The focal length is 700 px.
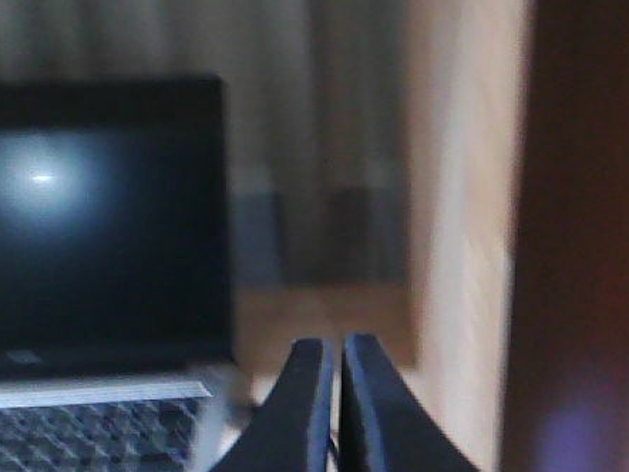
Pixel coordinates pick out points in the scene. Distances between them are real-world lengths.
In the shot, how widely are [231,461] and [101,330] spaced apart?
1.532 ft

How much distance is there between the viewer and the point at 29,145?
51.0 cm

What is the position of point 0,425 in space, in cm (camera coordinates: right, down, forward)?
(-20.6, 12.6, 48.4)

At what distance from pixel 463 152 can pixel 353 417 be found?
7.77 inches

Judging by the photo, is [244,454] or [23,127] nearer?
[244,454]

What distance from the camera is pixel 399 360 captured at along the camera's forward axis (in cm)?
52.8

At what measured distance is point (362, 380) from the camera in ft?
0.327

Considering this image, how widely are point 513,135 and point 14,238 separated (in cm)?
39.0

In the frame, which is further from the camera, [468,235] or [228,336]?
[228,336]

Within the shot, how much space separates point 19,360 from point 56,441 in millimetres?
87

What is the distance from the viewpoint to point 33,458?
455 mm

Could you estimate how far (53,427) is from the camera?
0.478 meters

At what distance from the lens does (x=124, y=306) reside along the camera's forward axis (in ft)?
1.716

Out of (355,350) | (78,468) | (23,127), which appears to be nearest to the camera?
(355,350)

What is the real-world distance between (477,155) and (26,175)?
1.203 ft

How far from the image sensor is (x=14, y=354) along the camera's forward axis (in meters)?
0.526

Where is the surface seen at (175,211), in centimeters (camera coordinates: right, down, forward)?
(-10.0, -1.8, 52.2)

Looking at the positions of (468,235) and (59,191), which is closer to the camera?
(468,235)

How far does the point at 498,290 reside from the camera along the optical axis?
287 millimetres

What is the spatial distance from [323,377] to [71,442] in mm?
409

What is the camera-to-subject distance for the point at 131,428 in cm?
47.0

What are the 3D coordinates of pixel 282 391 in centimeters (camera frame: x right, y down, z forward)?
(-0.4, 2.1, 9.7)

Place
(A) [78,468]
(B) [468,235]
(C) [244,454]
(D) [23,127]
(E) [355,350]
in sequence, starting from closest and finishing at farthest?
(C) [244,454], (E) [355,350], (B) [468,235], (A) [78,468], (D) [23,127]
